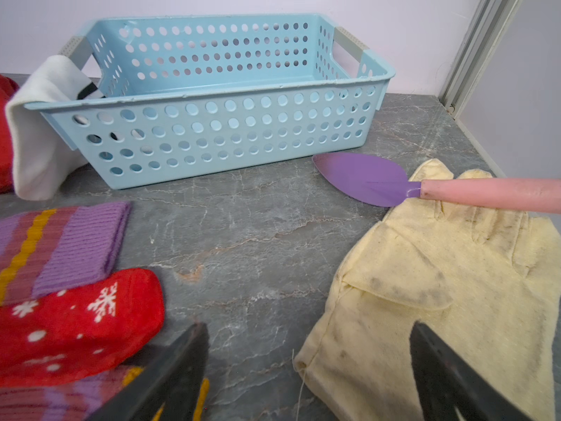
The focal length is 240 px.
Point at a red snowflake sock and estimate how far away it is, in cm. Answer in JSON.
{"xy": [59, 327], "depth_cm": 14.3}
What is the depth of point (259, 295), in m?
0.168
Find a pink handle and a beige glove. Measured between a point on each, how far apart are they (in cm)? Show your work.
Pink handle: pixel (478, 193), depth: about 20.1 cm
Beige glove: pixel (442, 292), depth: about 16.4 cm
Difference in the image plane: about 8.3 cm
Depth difference = 20.1 - 16.4 = 3.7 cm
Total distance = sqrt(difference in the image plane^2 + depth difference^2) = sqrt(8.3^2 + 3.7^2) = 9.1 cm
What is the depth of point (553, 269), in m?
0.179
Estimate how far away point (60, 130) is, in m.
0.167
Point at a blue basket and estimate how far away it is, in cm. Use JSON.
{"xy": [205, 127], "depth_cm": 20.1}
